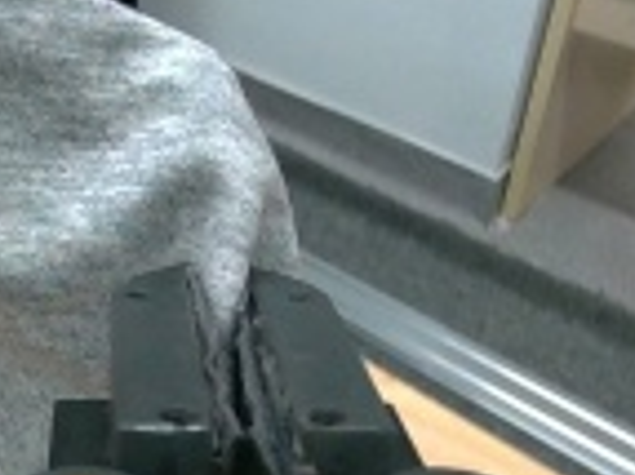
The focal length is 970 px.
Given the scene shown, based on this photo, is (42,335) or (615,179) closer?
(42,335)

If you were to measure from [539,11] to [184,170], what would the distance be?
1299 mm

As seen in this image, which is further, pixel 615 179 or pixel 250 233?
pixel 615 179

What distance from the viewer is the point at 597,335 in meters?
1.36

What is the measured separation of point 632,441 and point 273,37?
847 millimetres

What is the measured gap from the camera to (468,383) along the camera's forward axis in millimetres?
1254

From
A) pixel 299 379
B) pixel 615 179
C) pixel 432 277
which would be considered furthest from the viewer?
pixel 615 179

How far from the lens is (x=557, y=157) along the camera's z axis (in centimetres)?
159.0

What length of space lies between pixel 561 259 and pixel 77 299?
140.9 centimetres

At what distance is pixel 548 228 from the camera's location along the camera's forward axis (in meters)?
1.54

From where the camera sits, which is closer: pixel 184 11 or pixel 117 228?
pixel 117 228

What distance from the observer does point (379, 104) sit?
157.9 centimetres

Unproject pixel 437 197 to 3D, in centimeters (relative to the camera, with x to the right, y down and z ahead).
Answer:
(17.9, -6.1, 158.0)

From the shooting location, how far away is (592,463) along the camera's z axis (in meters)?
1.18

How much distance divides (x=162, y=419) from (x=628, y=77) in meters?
1.71

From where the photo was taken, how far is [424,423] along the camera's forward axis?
0.43m

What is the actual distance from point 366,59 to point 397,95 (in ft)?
0.24

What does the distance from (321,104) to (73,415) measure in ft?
5.17

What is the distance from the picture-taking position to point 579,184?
1.64m

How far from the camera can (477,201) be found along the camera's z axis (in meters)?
1.54

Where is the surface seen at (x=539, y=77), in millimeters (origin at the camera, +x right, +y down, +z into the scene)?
(292, -216, 1409)

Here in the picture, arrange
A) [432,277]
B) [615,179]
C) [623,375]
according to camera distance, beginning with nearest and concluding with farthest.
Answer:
[623,375], [432,277], [615,179]

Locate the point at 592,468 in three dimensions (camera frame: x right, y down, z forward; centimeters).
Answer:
(30.8, 26.7, 117.4)
